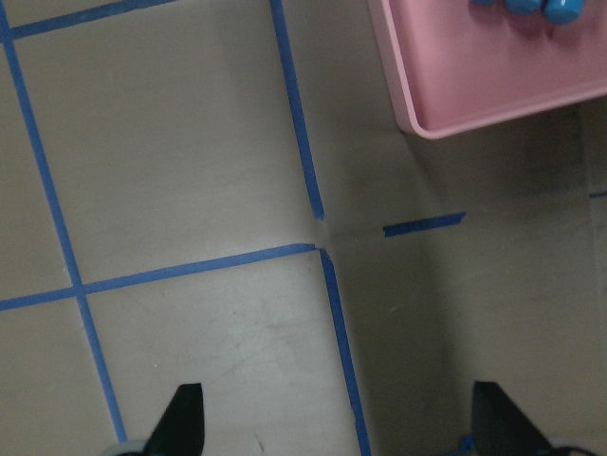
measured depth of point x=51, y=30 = 42.5 cm
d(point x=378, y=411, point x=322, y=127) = 30.3 cm
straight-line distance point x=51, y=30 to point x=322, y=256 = 34.4 cm
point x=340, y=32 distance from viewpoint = 41.5 cm
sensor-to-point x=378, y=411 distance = 47.0 cm
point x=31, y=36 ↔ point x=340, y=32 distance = 30.0 cm
